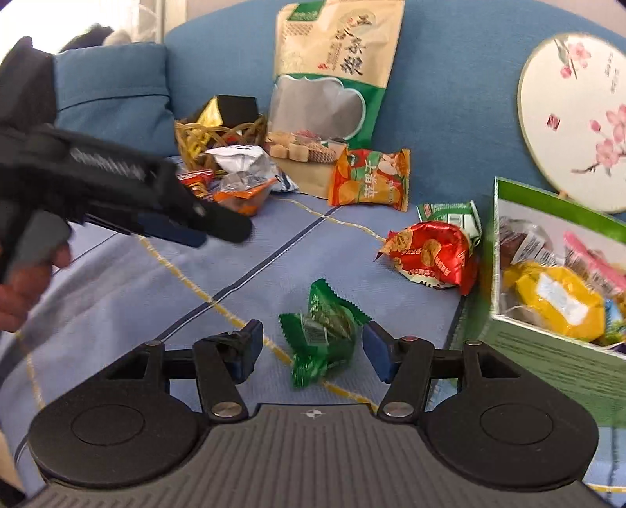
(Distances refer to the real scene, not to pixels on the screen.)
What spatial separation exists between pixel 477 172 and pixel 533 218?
8.4 centimetres

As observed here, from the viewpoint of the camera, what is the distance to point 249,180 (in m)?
0.286

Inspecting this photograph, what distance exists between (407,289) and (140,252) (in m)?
0.239

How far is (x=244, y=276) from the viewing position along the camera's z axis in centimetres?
22.8

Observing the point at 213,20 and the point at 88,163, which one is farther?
the point at 213,20

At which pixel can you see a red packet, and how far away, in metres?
[430,252], 0.215 metres

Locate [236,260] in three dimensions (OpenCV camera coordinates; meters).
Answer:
(-0.069, 0.003, 0.245)

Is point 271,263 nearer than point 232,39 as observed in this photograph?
Yes

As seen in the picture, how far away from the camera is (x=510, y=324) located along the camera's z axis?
0.106 metres

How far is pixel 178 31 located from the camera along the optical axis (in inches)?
18.74

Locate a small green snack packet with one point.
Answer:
(322,332)

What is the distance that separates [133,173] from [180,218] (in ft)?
0.106

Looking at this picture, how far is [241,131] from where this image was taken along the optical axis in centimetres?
35.6

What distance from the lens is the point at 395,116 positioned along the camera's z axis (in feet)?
1.048

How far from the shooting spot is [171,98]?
0.535 meters

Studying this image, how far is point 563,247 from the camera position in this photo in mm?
234

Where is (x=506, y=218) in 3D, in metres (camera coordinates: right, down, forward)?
(0.191, -0.039, 0.247)

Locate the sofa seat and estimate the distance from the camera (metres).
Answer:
(234, 281), 0.223 metres

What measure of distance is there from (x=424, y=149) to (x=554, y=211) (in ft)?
0.555

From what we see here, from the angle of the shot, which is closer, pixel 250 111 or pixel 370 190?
pixel 370 190
